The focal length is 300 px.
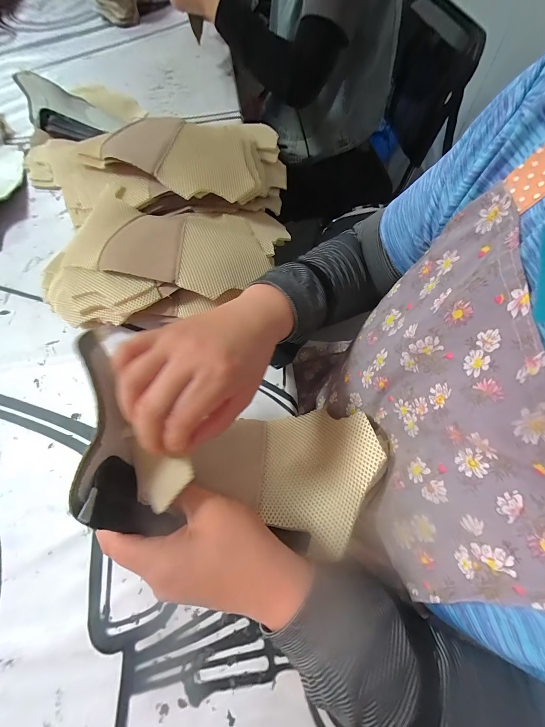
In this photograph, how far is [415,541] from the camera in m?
0.22

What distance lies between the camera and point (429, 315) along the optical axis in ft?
0.71

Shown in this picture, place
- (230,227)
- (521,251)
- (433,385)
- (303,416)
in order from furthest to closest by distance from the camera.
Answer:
(230,227) → (303,416) → (433,385) → (521,251)

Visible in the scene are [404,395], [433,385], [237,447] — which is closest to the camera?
[433,385]

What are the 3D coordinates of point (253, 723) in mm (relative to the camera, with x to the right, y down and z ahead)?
(-15, 297, 245)

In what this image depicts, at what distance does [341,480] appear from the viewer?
271 mm

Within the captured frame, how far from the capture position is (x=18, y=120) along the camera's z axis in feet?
2.23

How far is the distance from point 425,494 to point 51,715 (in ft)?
1.19

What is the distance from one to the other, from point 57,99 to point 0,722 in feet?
3.03

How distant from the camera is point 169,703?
252 millimetres

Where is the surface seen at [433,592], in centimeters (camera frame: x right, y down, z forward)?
(11.1, 15.7, 20.3)

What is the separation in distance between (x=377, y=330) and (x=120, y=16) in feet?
4.74

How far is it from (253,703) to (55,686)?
0.570 ft

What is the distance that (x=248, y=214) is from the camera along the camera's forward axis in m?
0.45

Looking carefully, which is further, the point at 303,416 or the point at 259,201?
the point at 259,201

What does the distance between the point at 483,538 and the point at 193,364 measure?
20.7 cm

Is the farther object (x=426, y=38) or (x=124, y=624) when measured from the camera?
(x=426, y=38)

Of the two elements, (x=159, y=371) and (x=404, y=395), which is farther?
(x=404, y=395)

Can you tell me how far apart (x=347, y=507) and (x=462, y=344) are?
0.16m

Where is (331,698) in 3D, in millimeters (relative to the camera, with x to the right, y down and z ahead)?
(36, 201, 178)

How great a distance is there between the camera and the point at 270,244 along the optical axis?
43.3 cm

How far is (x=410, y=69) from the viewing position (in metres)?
0.87

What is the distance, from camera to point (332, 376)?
1.220 feet
